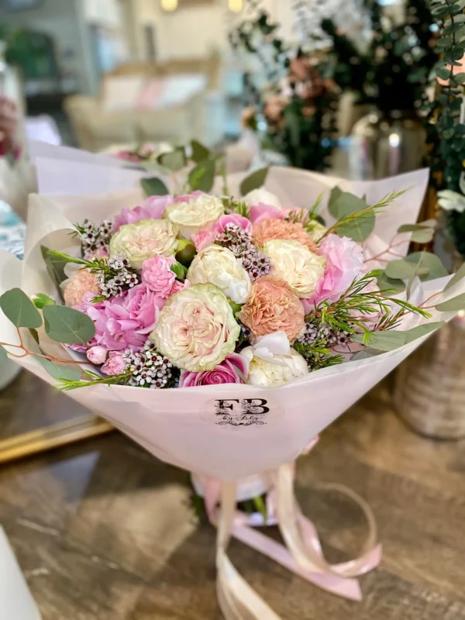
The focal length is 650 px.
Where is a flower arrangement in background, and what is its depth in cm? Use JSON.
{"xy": [287, 95], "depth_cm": 124.4}
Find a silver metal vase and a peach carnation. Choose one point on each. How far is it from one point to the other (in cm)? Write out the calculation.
Silver metal vase: pixel (386, 144), depth ≈ 118.2 cm
Peach carnation: pixel (273, 309), depth ≈ 66.7 cm
Difference in the image plane ≈ 38.3 cm
Depth difference = 118.2 - 66.7 = 51.5 cm
Straight-line distance = √(difference in the image plane² + depth difference²) = √(38.3² + 51.5²) = 64.2 cm
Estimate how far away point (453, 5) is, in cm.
74.6
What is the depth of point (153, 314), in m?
0.684
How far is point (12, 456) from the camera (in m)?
0.973
